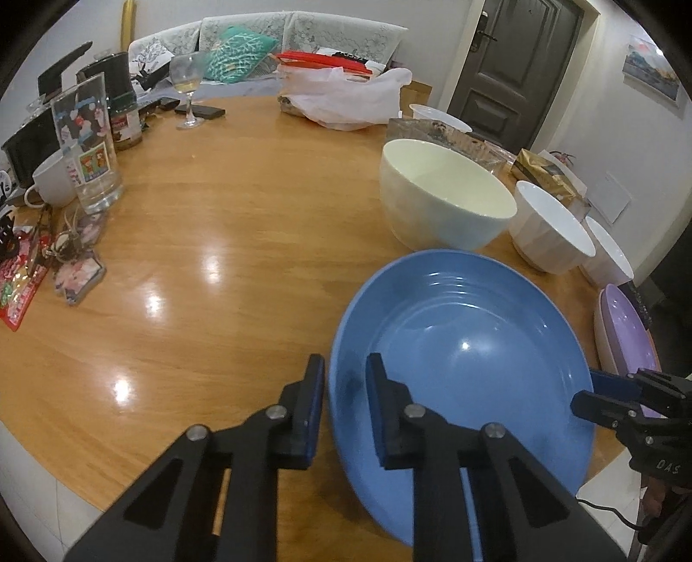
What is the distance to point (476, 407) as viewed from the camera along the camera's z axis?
0.139 meters

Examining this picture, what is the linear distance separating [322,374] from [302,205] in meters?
0.162

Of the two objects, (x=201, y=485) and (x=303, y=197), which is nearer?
(x=201, y=485)

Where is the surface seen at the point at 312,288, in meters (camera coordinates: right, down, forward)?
(-0.022, -0.003, 0.173)

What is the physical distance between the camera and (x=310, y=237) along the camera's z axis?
201 millimetres

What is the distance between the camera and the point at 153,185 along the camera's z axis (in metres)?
0.216

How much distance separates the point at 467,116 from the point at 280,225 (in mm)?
2141

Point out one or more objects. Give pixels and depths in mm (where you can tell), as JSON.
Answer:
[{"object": "tall printed drinking glass", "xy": [86, 143]}, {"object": "ribbed white bowl", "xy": [549, 224]}, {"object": "large glossy blue plate", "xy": [467, 345], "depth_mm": 163}, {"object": "cream ceramic bowl", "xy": [445, 195]}, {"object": "white mug", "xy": [52, 182]}, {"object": "round wooden tabletop", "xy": [224, 207], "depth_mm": 208}]

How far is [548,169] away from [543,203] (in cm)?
19.5

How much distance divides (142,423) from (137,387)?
0.022m

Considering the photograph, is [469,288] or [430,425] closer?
[430,425]

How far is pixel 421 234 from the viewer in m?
0.179

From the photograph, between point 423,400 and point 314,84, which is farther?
point 314,84

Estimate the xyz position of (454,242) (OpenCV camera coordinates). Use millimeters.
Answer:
(77, -35, 172)

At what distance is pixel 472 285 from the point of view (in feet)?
0.595

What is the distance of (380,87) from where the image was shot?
0.290 meters

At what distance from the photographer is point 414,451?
66mm

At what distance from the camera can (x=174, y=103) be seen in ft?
1.268
